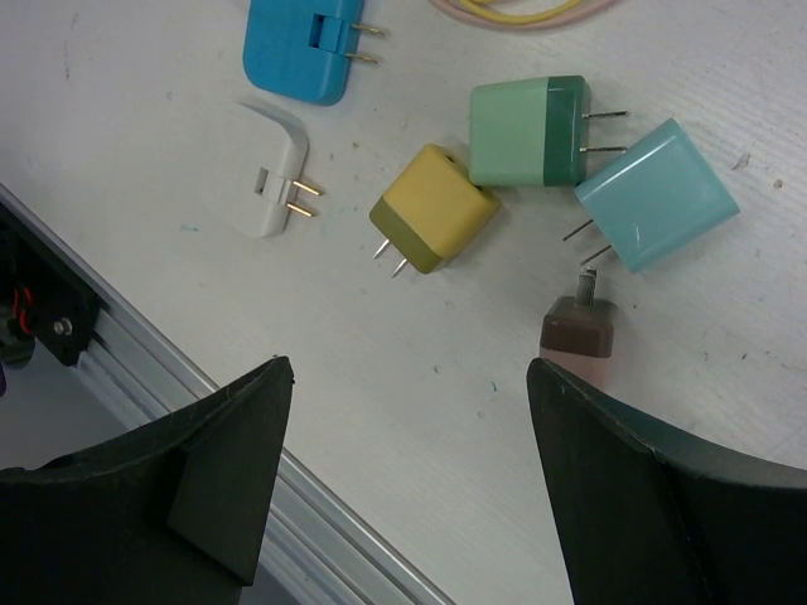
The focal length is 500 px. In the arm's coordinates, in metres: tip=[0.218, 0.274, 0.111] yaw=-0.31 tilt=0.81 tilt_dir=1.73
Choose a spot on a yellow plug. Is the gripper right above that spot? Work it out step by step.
Yellow plug: pixel (433, 211)
Spot straight below the gripper: (499, 314)
Error right in the image ≈ -0.023 m
Error up in the image ≈ 0.048 m
Image right, in the arm's axes = (cos(yaw), sin(yaw)) = (cos(-0.31), sin(-0.31)) = (0.952, -0.305)
Image up, in the arm's axes = (-sin(yaw), cos(yaw)) = (0.305, 0.952)
Move = error right * image right + error up * image up = -0.023 * (0.952, -0.305) + 0.048 * (0.305, 0.952) = (-0.007, 0.053) m
New position = tip + move = (0.218, 0.274) + (-0.007, 0.053) = (0.211, 0.327) m
Distance to move = sqrt((-0.007)^2 + 0.053^2) = 0.053 m
Lined up (within 0.02 m)? 0.053 >= 0.02, so no
